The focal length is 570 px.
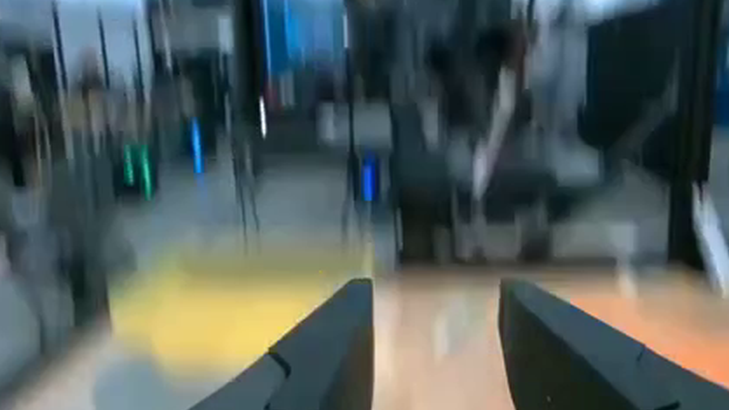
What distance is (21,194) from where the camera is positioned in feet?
13.453

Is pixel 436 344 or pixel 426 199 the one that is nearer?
pixel 436 344

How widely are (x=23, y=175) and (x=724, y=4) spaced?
177.35 inches

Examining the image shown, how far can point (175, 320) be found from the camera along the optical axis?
549 millimetres

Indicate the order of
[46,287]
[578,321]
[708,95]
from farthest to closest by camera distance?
[46,287] > [708,95] > [578,321]

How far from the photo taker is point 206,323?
54.8cm

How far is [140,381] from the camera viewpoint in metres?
0.416

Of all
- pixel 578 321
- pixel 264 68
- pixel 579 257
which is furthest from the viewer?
pixel 264 68

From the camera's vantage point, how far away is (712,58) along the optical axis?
680mm

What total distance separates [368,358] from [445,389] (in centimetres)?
43.0

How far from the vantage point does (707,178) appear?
2.348 ft

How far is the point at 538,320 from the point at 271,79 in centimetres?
113.2

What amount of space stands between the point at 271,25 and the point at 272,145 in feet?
0.797

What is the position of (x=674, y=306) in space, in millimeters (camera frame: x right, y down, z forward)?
(293, 96, 526)

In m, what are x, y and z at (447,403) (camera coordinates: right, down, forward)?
(0.069, 0.166, 0.472)

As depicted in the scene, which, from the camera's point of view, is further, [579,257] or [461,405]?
[579,257]

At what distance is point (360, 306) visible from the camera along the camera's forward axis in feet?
0.301

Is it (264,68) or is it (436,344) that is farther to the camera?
(264,68)

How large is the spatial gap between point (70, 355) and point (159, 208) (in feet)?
13.090

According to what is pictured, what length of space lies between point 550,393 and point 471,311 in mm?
587

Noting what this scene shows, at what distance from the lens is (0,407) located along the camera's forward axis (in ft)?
1.606

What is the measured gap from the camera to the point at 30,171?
4.137 metres

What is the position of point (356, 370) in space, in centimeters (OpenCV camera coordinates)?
(-0.1, 2.4, 8.1)
